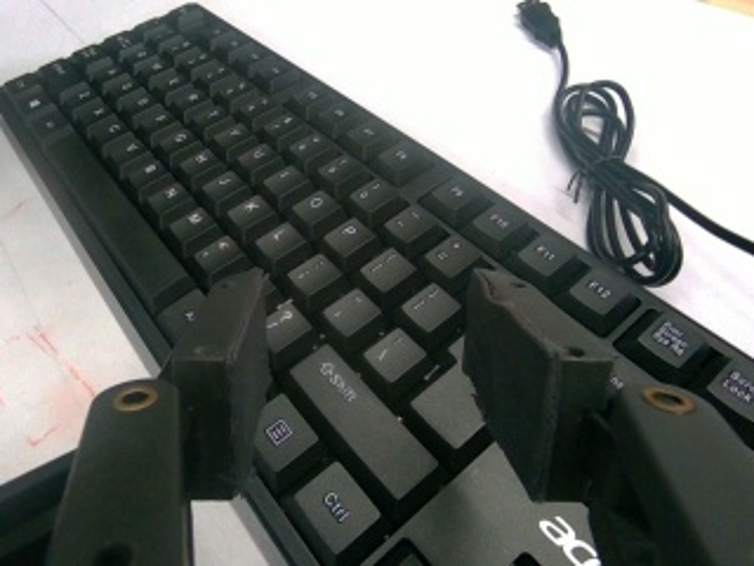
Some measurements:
* **the Shift key located at [387, 458] grasp width (centimetres):** 1.7
* **the Shift key located at [387, 458] maximum length (centimetres):** 4.8
* **the keyboard or the Ctrl key located at [331, 510] nearer camera:** Ctrl key
* **3D distance between the Ctrl key located at [331, 510] and the keyboard located at [220, 170] (centimetres):** 13.5
